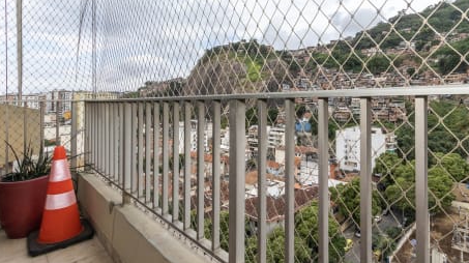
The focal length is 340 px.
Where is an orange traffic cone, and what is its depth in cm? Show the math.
Pixel: (59, 211)
Edges: (56, 249), (64, 148)
Apparent size = sqrt((64 - 56)^2 + (249 - 148)^2) = 101 px
Physical size ≈ 70.4 cm
Distance = focal length * physical size / apparent size = 340 * 70.4 / 101 = 237.0 cm
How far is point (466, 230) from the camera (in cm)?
87.9
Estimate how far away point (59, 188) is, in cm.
235.8
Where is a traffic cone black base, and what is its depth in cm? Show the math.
Pixel: (58, 245)
Edges: (27, 247), (93, 231)
Apparent size = sqrt((93 - 27)^2 + (247 - 231)^2) = 68 px
Physical size ≈ 45.9 cm
Distance = focal length * physical size / apparent size = 340 * 45.9 / 68 = 229.5 cm
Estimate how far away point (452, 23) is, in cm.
97.2
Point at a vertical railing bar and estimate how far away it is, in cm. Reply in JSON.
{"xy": [261, 191], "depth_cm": 123.1}
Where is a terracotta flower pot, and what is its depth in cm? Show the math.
Pixel: (21, 205)
Edges: (9, 237), (31, 179)
Apparent size = sqrt((31 - 9)^2 + (237 - 179)^2) = 62 px
Physical size ≈ 44.6 cm
Distance = focal length * physical size / apparent size = 340 * 44.6 / 62 = 244.6 cm
